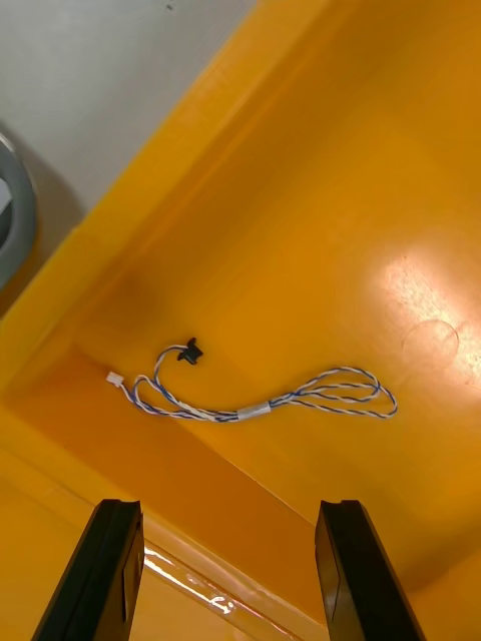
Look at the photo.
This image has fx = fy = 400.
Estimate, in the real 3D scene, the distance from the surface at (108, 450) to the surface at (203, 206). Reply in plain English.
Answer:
That's roughly 12.6 cm.
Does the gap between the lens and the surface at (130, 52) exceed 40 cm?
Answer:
No.
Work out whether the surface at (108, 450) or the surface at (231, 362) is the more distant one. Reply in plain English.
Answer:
The surface at (231, 362) is further.
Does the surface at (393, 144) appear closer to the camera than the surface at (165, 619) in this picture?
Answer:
Yes.
